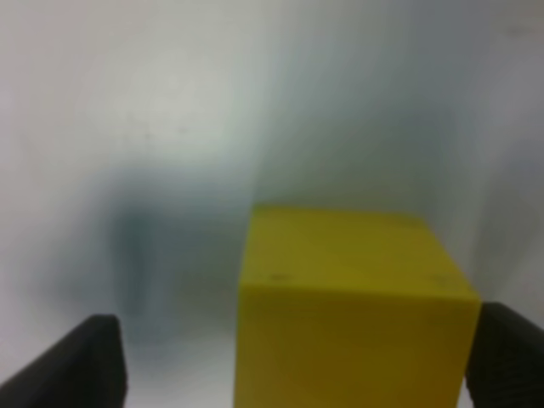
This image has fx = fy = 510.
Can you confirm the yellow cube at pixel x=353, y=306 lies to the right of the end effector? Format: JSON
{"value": true}
